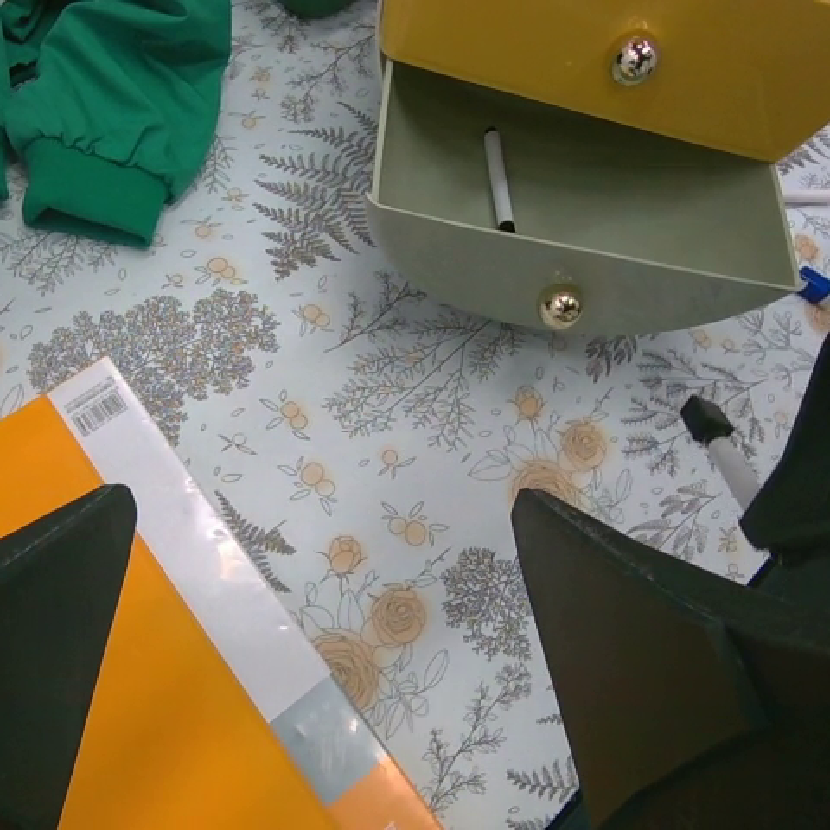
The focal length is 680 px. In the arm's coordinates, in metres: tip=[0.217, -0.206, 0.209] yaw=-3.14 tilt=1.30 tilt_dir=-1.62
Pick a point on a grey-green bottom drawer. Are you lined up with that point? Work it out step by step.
Grey-green bottom drawer: at (663, 232)
Spot straight below the gripper: (253, 613)
Gap right in the image: about 0.218 m
Gap up in the image: about 0.211 m
Image right, in the arm's axes = (cos(yaw), sin(yaw)) = (cos(-3.14), sin(-3.14)) = (-1.000, -0.002)
Image up, in the arm's axes = (-sin(yaw), cos(yaw)) = (0.002, -1.000)
Move = gap right * image right + gap up * image up = 0.218 * (-1.000, -0.002) + 0.211 * (0.002, -1.000) = (-0.218, -0.211) m
New position = tip + move = (0.217, -0.206) + (-0.218, -0.211) = (-0.001, -0.417) m
Length of the move = sqrt((-0.218)^2 + (-0.211)^2) = 0.303 m
Lined up (within 0.02 m)? 0.303 >= 0.02, so no
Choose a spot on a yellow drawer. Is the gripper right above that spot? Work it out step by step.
Yellow drawer: at (751, 73)
Spot straight below the gripper: (253, 613)
Gap right in the image: about 0.201 m
Gap up in the image: about 0.225 m
Image right, in the arm's axes = (cos(yaw), sin(yaw)) = (cos(-3.14), sin(-3.14)) = (-1.000, -0.002)
Image up, in the arm's axes = (-sin(yaw), cos(yaw)) = (0.002, -1.000)
Move = gap right * image right + gap up * image up = 0.201 * (-1.000, -0.002) + 0.225 * (0.002, -1.000) = (-0.201, -0.225) m
New position = tip + move = (0.217, -0.206) + (-0.201, -0.225) = (0.016, -0.431) m
Length of the move = sqrt((-0.201)^2 + (-0.225)^2) = 0.302 m
Lined up (within 0.02 m)? 0.302 >= 0.02, so no
